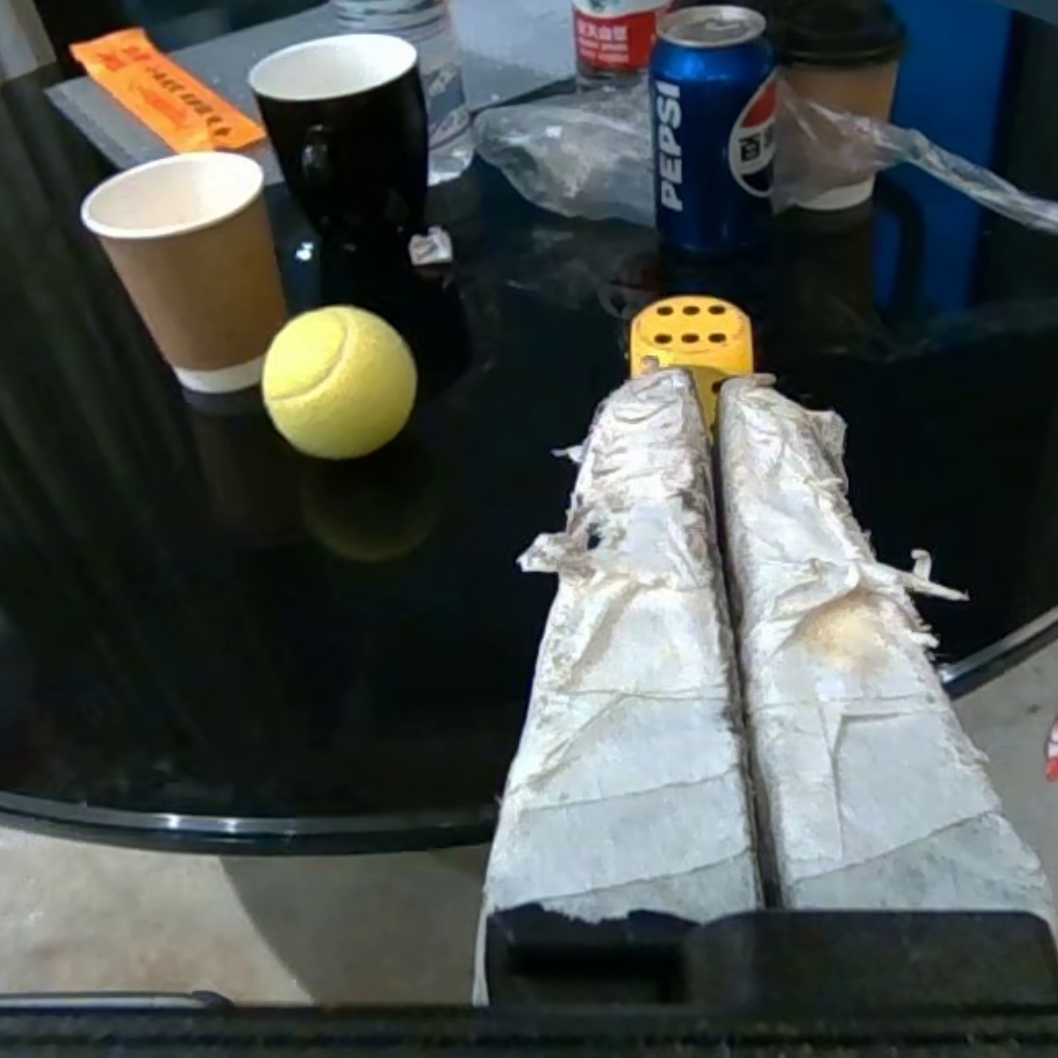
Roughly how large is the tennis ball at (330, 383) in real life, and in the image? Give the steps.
Physical size ≈ 6.3 cm
Edge pixels: (261, 383), (415, 383)
Size in the image = 415 - 261 = 154 px
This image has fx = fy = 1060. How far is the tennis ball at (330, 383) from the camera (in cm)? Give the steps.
Depth = focal length × physical size / size in the image = 1060 × 6.3 / 154 = 43.4 cm
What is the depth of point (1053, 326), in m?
0.52
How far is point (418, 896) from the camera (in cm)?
77.4
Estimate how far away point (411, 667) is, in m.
0.39
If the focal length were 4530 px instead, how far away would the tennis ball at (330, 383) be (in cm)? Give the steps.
Depth = focal length × physical size / size in the image = 4530 × 6.3 / 154 = 185.3 cm
